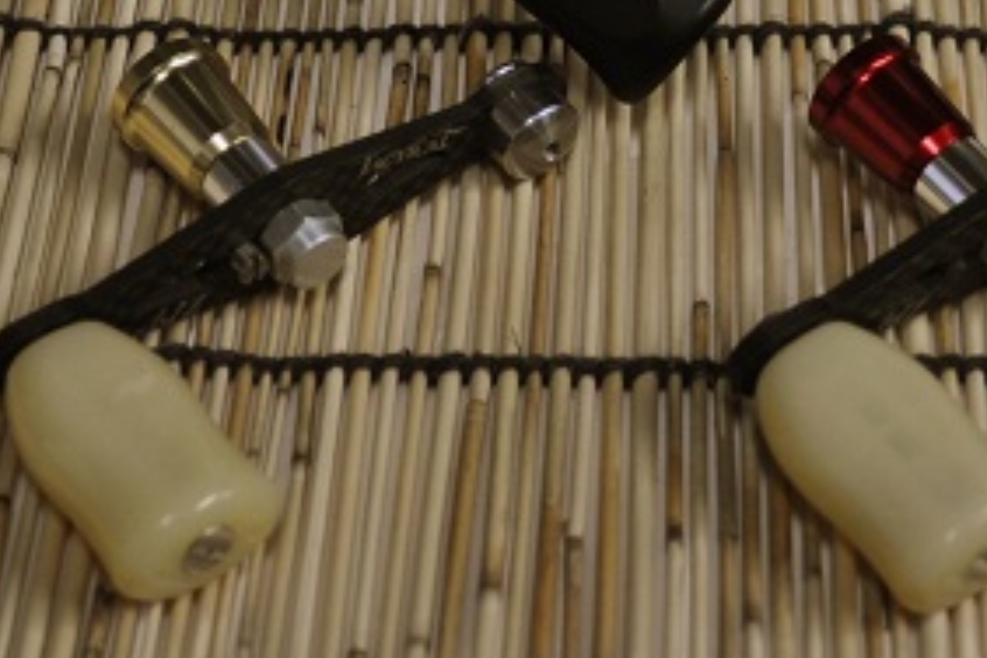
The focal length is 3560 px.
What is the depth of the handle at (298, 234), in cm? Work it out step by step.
Edges: (542, 64), (124, 599)
Actual size ≈ 9.8 cm
Size in the image = √((542 - 124)² + (599 - 64)²) = 679 px
Distance from the camera = focal length × actual size / size in the image = 3560 × 9.8 / 679 = 51.4 cm
